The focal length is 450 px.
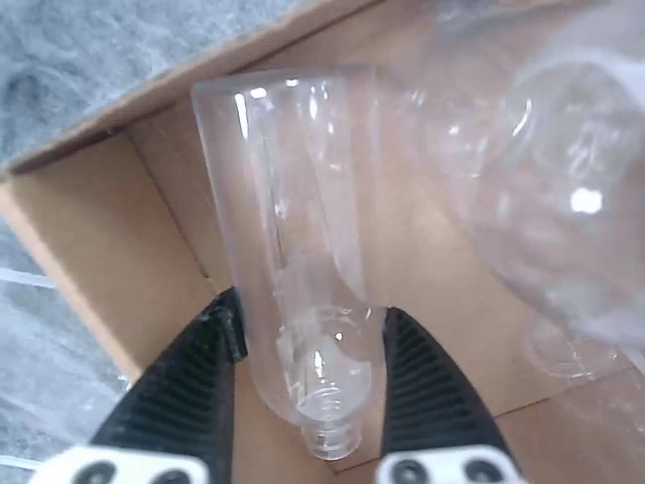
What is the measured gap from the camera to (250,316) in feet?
0.449

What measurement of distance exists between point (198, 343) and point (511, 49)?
0.122 meters

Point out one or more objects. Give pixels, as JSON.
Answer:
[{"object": "cardboard box", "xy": [92, 232]}, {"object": "uncapped clear bottle", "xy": [293, 202]}]

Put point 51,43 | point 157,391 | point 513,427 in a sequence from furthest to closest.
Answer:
point 513,427, point 51,43, point 157,391

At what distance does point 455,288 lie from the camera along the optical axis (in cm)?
15.9

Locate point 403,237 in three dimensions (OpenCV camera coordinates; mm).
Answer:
(24, -2, 153)

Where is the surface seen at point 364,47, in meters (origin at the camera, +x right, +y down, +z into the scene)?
(0.010, -0.058, 0.136)

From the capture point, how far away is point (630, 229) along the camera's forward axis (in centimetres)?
15.1

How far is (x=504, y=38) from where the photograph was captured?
13.6 centimetres

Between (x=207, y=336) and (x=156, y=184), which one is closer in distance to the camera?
(x=207, y=336)

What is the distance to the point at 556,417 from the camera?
0.177 metres

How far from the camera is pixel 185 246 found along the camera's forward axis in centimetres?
15.6

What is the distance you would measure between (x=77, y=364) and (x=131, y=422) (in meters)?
0.090

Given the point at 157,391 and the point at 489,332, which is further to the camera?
the point at 489,332

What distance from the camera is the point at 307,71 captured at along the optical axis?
13.4cm

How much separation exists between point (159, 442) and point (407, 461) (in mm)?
44

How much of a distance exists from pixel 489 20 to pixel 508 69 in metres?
0.015

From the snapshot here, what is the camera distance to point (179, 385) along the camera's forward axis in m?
0.096
